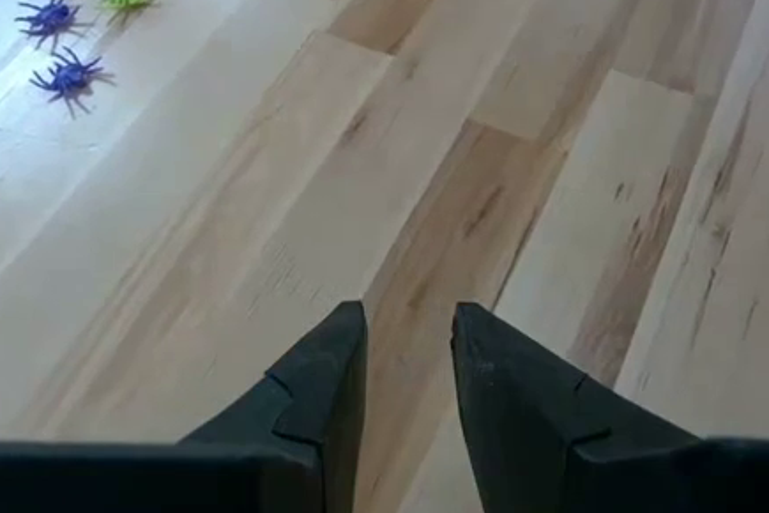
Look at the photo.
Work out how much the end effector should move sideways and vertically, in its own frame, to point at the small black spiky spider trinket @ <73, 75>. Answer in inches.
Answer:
Move 6.0 inches to the left and 1.3 inches up.
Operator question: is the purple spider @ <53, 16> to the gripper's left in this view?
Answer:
yes
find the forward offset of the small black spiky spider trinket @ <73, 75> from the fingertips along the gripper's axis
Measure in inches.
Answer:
About 7.5 inches along the axis.
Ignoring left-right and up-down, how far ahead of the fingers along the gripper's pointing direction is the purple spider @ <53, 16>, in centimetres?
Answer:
That'd be 22.3 centimetres.
